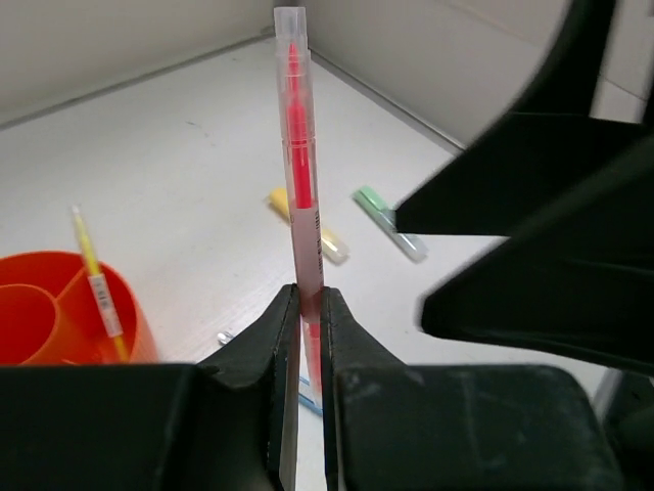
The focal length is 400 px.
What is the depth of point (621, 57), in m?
0.481
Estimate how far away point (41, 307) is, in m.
0.266
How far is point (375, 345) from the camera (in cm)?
9.0
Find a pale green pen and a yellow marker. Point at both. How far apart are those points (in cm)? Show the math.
Pale green pen: pixel (369, 199), depth ≈ 49.4 cm
Yellow marker: pixel (96, 278), depth ≈ 29.3 cm
Difference in the image plane ≈ 23.6 cm
Depth difference = 49.4 - 29.3 = 20.1 cm
Total distance = √(difference in the image plane² + depth difference²) = √(23.6² + 20.1²) = 31.0 cm
